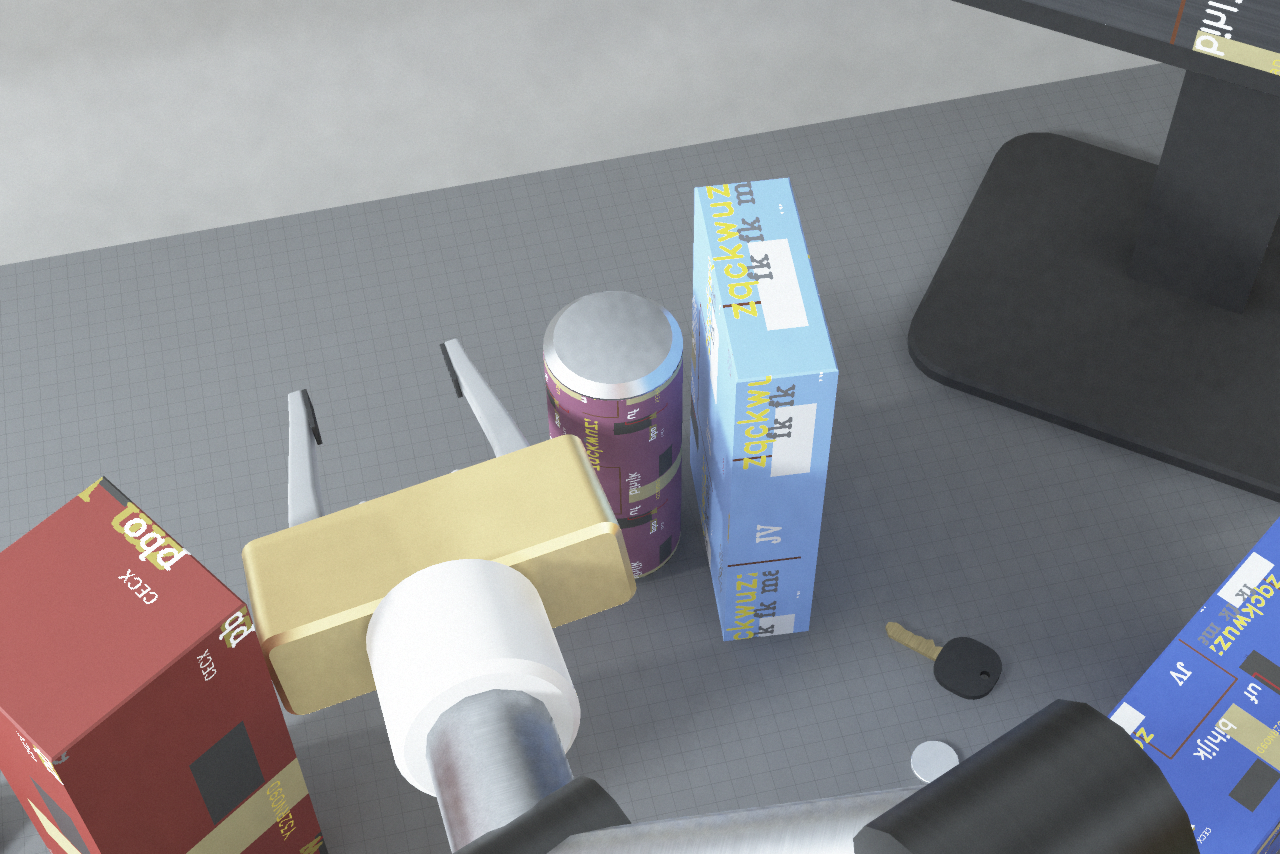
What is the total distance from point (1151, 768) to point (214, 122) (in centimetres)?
70.6

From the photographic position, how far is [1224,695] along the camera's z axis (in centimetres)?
67.1

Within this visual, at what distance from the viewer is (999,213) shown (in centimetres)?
93.1

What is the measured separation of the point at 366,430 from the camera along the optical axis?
0.869 meters

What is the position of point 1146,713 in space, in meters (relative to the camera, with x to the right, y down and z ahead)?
(0.175, 0.099, 0.667)

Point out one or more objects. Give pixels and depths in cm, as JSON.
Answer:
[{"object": "box", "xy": [759, 405], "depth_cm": 67.4}, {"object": "coin", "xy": [932, 760], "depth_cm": 76.5}]

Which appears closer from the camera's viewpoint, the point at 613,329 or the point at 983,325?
the point at 613,329

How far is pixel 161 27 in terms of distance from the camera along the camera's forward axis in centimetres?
94.6

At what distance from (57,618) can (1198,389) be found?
0.519 metres

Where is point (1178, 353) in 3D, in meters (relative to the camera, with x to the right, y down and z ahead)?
(0.245, -0.033, 0.878)

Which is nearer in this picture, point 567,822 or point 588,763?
point 567,822

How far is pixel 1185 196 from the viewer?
0.853 metres

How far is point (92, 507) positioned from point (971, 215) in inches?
19.05

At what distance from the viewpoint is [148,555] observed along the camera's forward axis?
23.22 inches

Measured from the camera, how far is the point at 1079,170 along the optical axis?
3.110 ft

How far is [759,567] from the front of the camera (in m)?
0.758

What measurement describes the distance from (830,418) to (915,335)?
0.212m

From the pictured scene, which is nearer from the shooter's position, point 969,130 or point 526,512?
point 526,512
